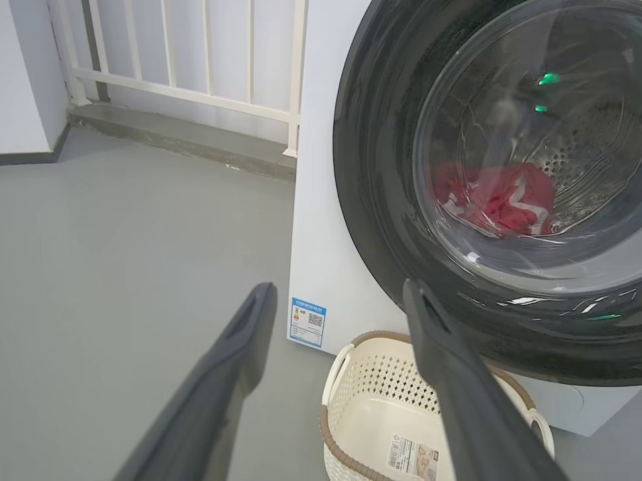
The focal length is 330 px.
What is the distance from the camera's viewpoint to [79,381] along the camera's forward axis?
566 mm

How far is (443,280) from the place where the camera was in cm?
41.4

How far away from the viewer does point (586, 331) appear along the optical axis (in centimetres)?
36.2

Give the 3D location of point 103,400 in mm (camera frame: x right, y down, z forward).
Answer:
(-347, 257, 541)

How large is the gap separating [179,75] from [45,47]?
1.618ft

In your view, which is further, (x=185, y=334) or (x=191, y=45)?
(x=191, y=45)

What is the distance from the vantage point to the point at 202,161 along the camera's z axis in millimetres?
1306

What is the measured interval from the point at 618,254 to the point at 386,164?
30.6 centimetres

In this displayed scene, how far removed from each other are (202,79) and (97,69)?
472 millimetres

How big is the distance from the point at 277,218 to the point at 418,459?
0.763 metres

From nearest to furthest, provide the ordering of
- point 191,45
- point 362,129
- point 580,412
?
1. point 362,129
2. point 580,412
3. point 191,45

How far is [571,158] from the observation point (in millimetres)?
372

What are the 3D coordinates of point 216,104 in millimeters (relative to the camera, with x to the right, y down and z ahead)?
(-357, -468, 1130)

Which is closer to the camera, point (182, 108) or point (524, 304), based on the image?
point (524, 304)

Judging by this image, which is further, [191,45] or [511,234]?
[191,45]

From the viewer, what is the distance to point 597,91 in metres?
0.309

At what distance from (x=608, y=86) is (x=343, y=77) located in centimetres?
27.9

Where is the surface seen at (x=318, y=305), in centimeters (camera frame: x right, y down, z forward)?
(-0.3, 11.2, 56.2)

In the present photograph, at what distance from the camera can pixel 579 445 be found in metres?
0.503

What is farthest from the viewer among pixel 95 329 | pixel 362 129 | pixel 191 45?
pixel 191 45

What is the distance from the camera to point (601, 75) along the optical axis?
0.968 feet

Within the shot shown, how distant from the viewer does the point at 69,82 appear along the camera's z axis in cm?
128.2

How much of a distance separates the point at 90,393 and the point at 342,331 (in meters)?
0.423
